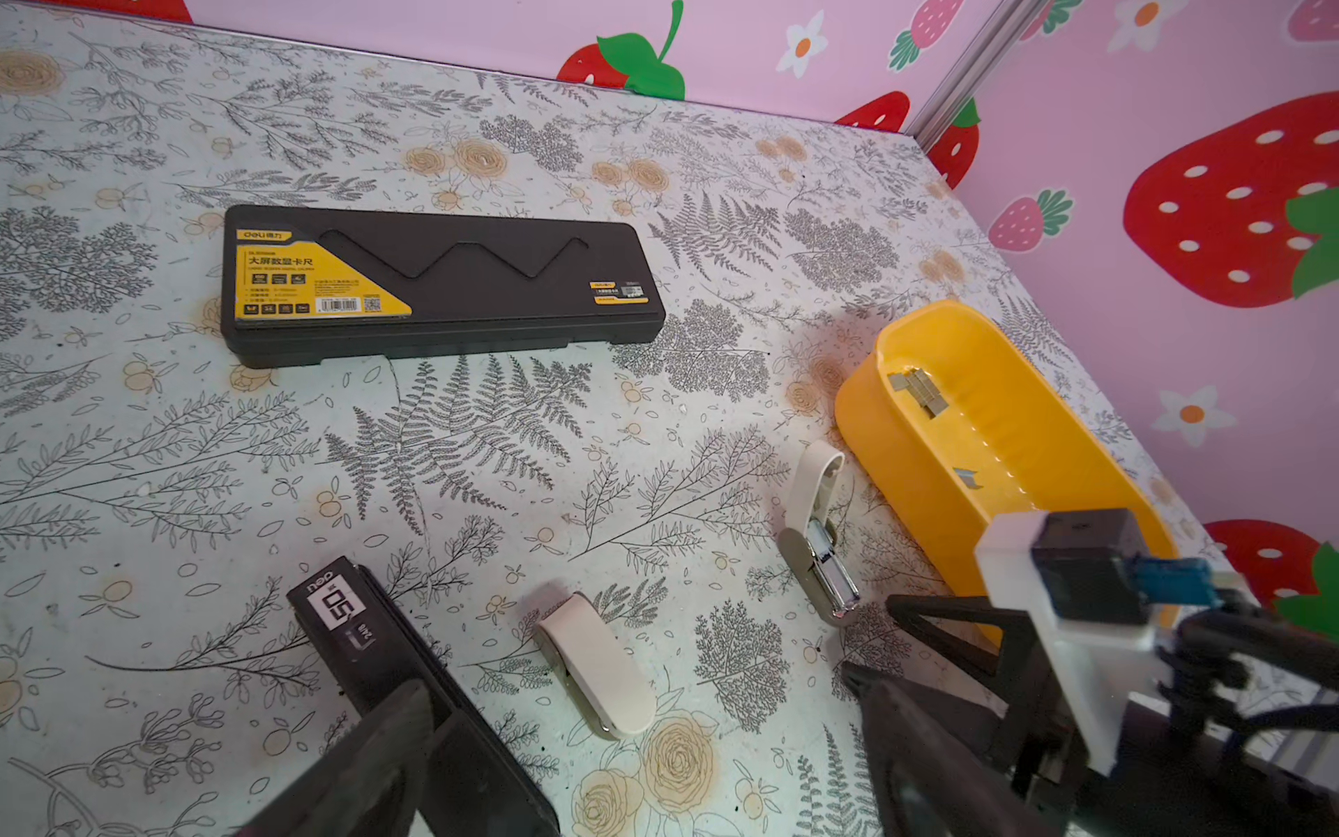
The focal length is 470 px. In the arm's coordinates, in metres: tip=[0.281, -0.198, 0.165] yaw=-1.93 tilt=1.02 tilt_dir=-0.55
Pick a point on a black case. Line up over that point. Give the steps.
Black case: at (495, 280)
Where the gripper would land: (546, 723)
Gap right in the picture: about -0.059 m
Gap up in the picture: about 0.227 m
Picture right, in the arm's axes = (cos(yaw), sin(yaw)) = (cos(-1.93), sin(-1.93)) = (-0.352, -0.936)
Picture up, in the arm's axes = (-sin(yaw), cos(yaw)) = (0.936, -0.352)
Move = gap right * picture right + gap up * picture up = -0.059 * (-0.352, -0.936) + 0.227 * (0.936, -0.352) = (0.233, -0.025) m
Target = tip + move = (0.281, -0.198) + (0.233, -0.025) = (0.514, -0.223) m
Distance to move = sqrt(0.233^2 + (-0.025)^2) = 0.234 m
Lined up before the move (within 0.02 m)? 0.234 >= 0.02, so no
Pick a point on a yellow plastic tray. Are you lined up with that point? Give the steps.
Yellow plastic tray: at (1006, 431)
Where the gripper would land: (546, 723)
Gap right in the picture: about 0.361 m
Gap up in the picture: about 0.197 m
Picture right, in the arm's axes = (cos(yaw), sin(yaw)) = (cos(-1.93), sin(-1.93)) = (-0.352, -0.936)
Picture up, in the arm's axes = (-sin(yaw), cos(yaw)) = (0.936, -0.352)
Move = gap right * picture right + gap up * picture up = 0.361 * (-0.352, -0.936) + 0.197 * (0.936, -0.352) = (0.057, -0.407) m
Target = tip + move = (0.281, -0.198) + (0.057, -0.407) = (0.338, -0.605) m
Distance to move = sqrt(0.057^2 + (-0.407)^2) = 0.411 m
Lined up (within 0.02 m)? 0.411 >= 0.02, so no
